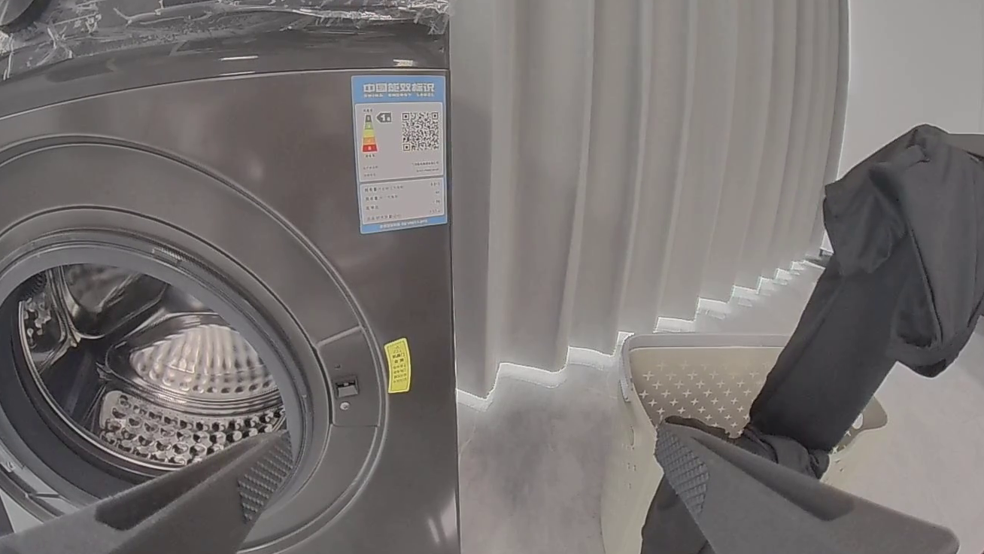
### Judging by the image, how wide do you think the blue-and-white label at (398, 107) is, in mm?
63 millimetres.

